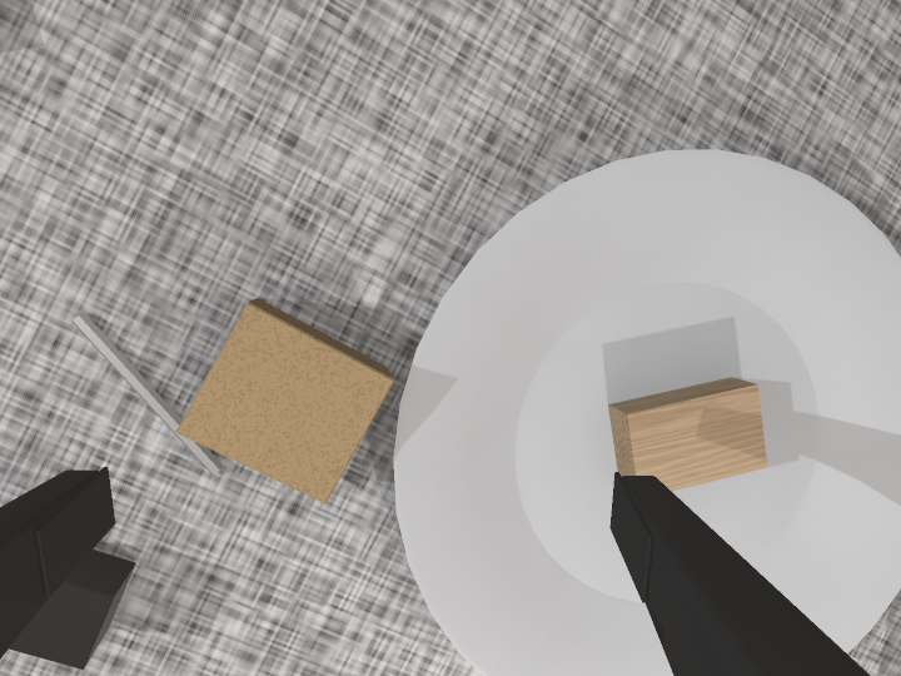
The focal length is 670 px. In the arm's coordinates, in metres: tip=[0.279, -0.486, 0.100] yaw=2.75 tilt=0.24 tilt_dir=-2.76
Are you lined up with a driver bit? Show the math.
Driver bit: at (143, 389)
Spot straight below the gripper: (345, 381)
Offset right in the image ≈ -0.079 m
Offset up in the image ≈ -0.007 m
Image right, in the arm's axes = (cos(yaw), sin(yaw)) = (cos(2.75), sin(2.75)) = (-0.924, 0.382)
Image up, in the arm's axes = (-sin(yaw), cos(yaw)) = (-0.382, -0.924)
Move = offset right × image right + offset up × image up = -0.079 × (-0.924, 0.382) + (-0.007) × (-0.382, -0.924) = (0.076, -0.024) m
Goal = tip + move = (0.279, -0.486) + (0.076, -0.024) = (0.355, -0.510) m
Length of the move = √(0.076² + (-0.024)²) = 0.080 m
Lined up (within 0.02 m)? 0.080 ≥ 0.02, so no
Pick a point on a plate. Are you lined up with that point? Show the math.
Plate: at (632, 327)
Spot straight below the gripper: (345, 381)
Offset right in the image ≈ 0.130 m
Offset up in the image ≈ 0.017 m
Image right, in the arm's axes = (cos(yaw), sin(yaw)) = (cos(2.75), sin(2.75)) = (-0.924, 0.382)
Image up, in the arm's axes = (-sin(yaw), cos(yaw)) = (-0.382, -0.924)
Move = offset right × image right + offset up × image up = 0.130 × (-0.924, 0.382) + 0.017 × (-0.382, -0.924) = (-0.127, 0.034) m
Goal = tip + move = (0.279, -0.486) + (-0.127, 0.034) = (0.152, -0.452) m
Length of the move = √((-0.127)² + 0.034²) = 0.131 m
Lined up (within 0.02 m)? 0.131 ≥ 0.02, so no
